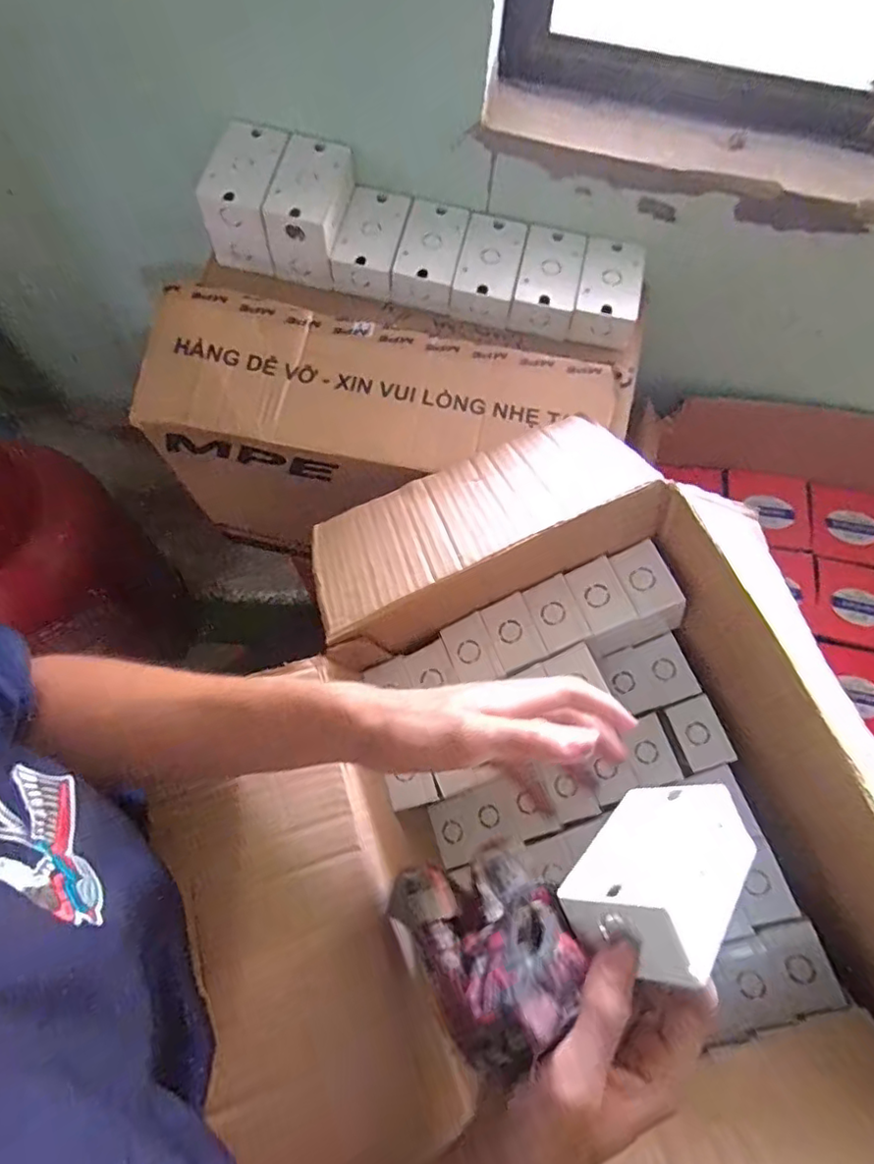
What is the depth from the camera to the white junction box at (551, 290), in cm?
63.7
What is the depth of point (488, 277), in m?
0.621
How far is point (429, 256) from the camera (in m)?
0.623
